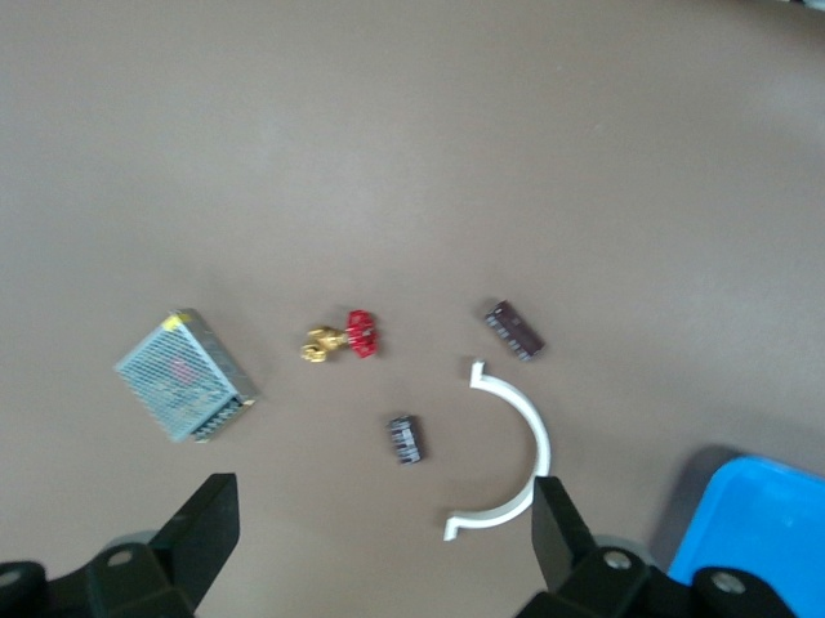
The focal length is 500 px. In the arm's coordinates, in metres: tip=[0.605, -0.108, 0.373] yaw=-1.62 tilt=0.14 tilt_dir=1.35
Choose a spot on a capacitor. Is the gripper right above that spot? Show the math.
Capacitor: pixel (512, 330)
Spot straight below the gripper: (454, 349)
Error right in the picture ≈ 0.060 m
Error up in the picture ≈ 0.023 m
Picture right, in the arm's axes = (cos(yaw), sin(yaw)) = (cos(-1.62), sin(-1.62)) = (-0.049, -0.999)
Picture up, in the arm's axes = (-sin(yaw), cos(yaw)) = (0.999, -0.049)
Move = error right × picture right + error up × picture up = 0.060 × (-0.049, -0.999) + 0.023 × (0.999, -0.049) = (0.020, -0.061) m
New position = tip + move = (0.605, -0.108) + (0.020, -0.061) = (0.625, -0.169) m
Length of the move = √(0.020² + (-0.061)²) = 0.064 m
Lined up (within 0.02 m)? 0.064 ≥ 0.02, so no
